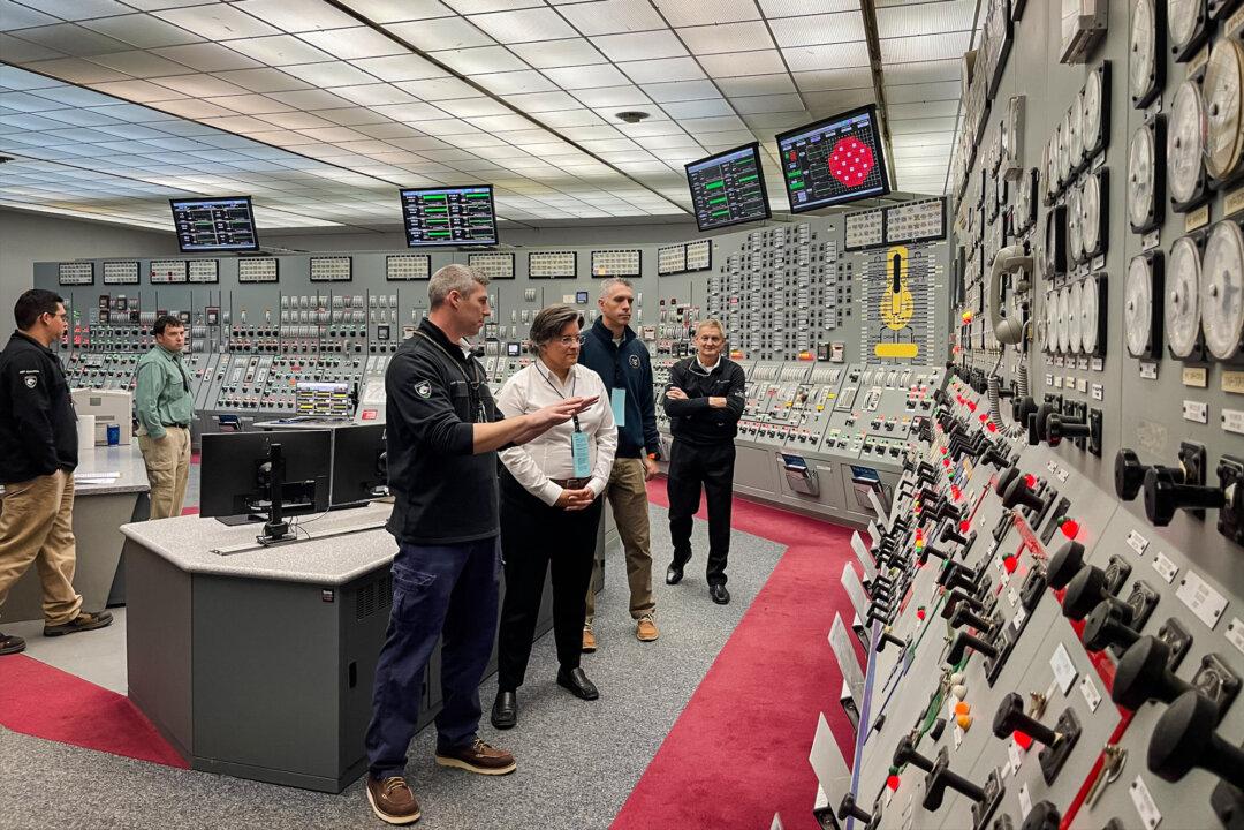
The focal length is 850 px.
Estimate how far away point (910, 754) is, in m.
1.29
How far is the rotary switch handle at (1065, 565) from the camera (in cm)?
106.1
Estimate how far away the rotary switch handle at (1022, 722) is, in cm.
100.1
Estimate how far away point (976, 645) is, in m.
1.41
